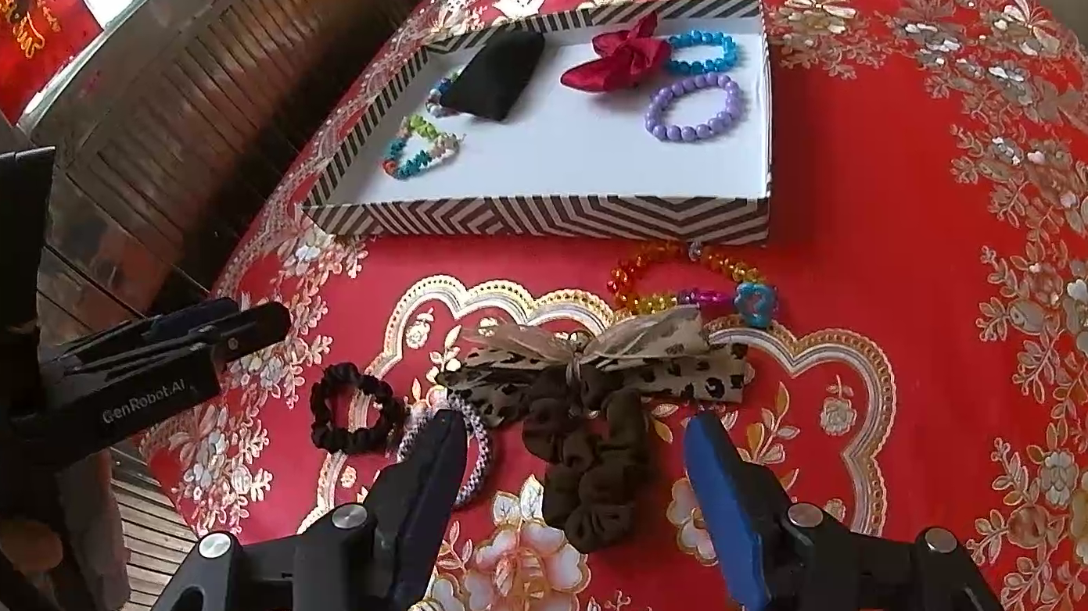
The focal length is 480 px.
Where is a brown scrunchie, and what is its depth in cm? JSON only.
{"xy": [592, 480], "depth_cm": 17.4}
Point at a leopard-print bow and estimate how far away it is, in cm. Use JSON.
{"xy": [662, 353], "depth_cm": 19.6}
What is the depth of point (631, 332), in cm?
20.7
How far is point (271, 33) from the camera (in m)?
0.51
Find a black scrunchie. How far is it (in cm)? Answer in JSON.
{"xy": [339, 378], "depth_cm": 25.8}
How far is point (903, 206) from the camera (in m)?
0.21
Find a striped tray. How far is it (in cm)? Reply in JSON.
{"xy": [709, 219], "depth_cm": 22.2}
